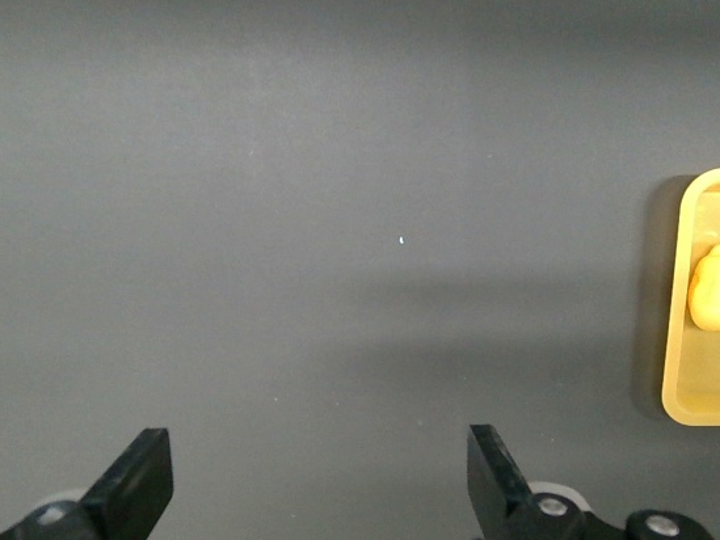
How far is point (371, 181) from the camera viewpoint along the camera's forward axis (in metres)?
0.510

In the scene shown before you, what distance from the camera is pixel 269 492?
576 mm

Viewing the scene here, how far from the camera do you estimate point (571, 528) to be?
9.8 centimetres

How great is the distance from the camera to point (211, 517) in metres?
0.583

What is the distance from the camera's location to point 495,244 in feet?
1.710

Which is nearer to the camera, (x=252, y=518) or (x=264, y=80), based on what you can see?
(x=264, y=80)

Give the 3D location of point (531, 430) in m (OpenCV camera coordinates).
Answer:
(0.189, 0.177, 0.560)

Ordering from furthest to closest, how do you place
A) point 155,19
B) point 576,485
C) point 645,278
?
1. point 576,485
2. point 645,278
3. point 155,19

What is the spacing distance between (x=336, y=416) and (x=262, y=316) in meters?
0.137

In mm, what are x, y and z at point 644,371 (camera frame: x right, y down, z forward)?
(305, 109, 546)

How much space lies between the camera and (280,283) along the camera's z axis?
1.742ft

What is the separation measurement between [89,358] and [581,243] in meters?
0.536

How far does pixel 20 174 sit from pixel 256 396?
33.6cm

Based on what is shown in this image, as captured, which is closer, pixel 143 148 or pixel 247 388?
pixel 143 148

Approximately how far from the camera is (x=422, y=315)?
53.6 cm

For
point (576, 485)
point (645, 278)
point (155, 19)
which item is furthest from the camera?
point (576, 485)

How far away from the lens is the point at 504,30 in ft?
1.588

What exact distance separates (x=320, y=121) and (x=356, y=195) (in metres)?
0.081

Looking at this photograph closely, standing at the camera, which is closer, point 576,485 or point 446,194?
point 446,194

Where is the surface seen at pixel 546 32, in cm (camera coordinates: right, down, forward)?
(17.8, -22.8, 48.4)

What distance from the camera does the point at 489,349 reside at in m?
0.542

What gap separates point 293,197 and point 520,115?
23.8cm

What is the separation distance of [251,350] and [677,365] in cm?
44.1
